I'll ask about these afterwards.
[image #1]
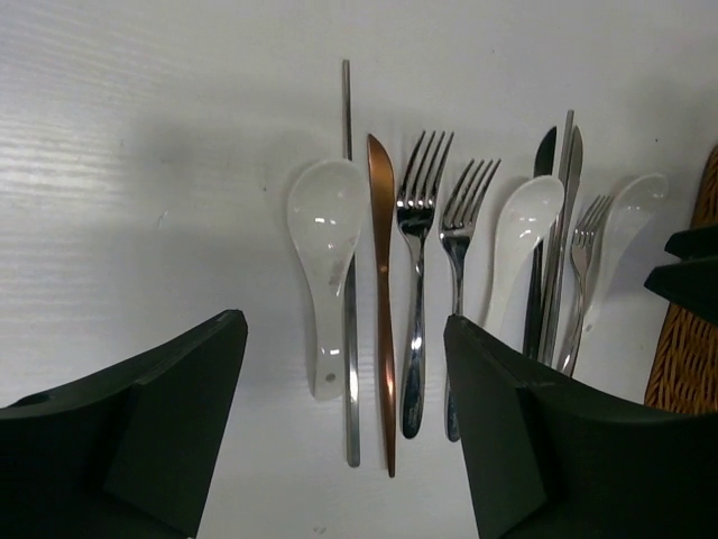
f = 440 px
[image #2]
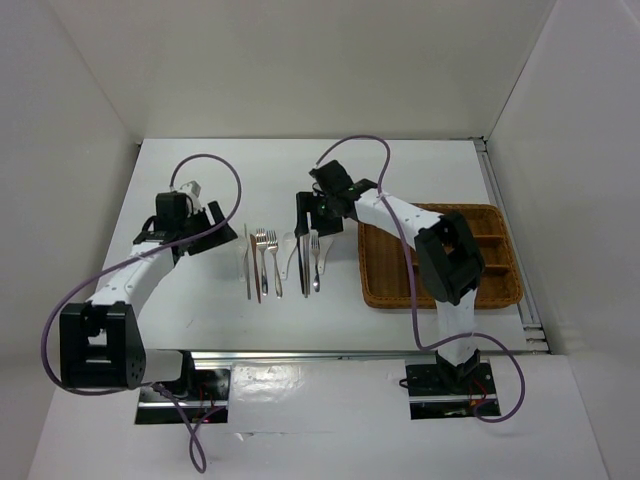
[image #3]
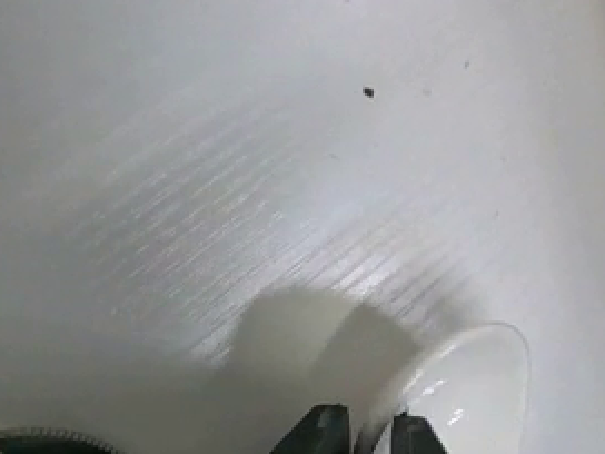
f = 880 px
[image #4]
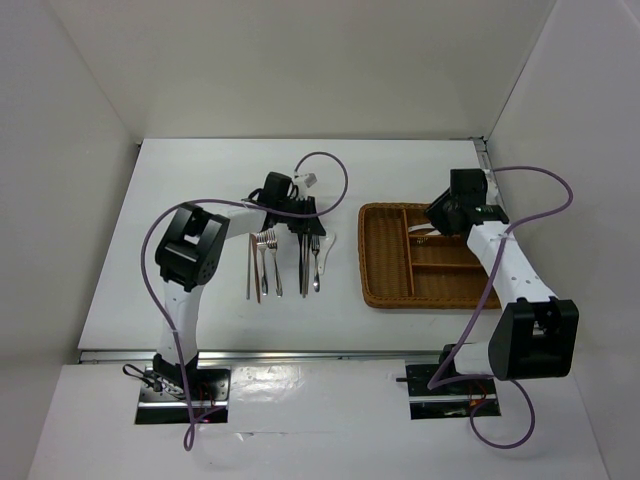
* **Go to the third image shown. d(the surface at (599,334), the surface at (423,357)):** 6.1 centimeters
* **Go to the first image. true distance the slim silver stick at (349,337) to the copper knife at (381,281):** 3.7 centimeters
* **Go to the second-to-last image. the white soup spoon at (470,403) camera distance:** 16.1 centimeters
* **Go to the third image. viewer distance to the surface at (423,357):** 15.3 centimeters
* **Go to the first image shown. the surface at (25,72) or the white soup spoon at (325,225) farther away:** the white soup spoon at (325,225)
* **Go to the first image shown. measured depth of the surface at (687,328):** 36.8 centimeters
